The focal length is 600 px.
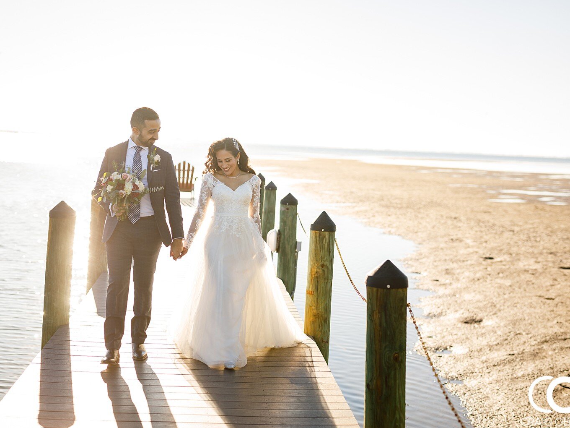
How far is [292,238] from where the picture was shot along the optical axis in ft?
31.4

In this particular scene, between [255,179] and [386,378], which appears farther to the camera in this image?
[255,179]

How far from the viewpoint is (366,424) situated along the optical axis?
371 cm

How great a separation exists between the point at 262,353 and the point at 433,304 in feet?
20.2

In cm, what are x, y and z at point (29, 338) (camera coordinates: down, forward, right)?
(187, 891, -385)

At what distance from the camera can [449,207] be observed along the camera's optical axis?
27.2 meters

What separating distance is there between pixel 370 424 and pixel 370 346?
18.4 inches

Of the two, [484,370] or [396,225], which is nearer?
[484,370]

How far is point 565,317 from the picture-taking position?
10.3m

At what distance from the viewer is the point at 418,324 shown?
32.5ft

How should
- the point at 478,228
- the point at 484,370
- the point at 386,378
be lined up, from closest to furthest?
the point at 386,378 < the point at 484,370 < the point at 478,228

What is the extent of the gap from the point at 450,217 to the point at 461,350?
51.1 ft

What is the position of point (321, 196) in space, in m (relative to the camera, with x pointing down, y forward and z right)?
(-0.88, 30.27, 1.82)

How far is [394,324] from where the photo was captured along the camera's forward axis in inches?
142

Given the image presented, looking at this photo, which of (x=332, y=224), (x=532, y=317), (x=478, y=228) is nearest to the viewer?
(x=332, y=224)

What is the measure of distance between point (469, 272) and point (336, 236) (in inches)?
179

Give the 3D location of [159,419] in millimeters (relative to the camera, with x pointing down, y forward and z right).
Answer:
(1400, 4045, -858)

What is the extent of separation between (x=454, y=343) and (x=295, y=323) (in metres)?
3.90

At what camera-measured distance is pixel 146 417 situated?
13.3ft

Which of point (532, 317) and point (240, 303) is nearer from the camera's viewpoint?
point (240, 303)

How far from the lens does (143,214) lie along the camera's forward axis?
16.2 ft

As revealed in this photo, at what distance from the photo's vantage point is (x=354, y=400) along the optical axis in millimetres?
7147

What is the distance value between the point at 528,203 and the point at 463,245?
1534cm
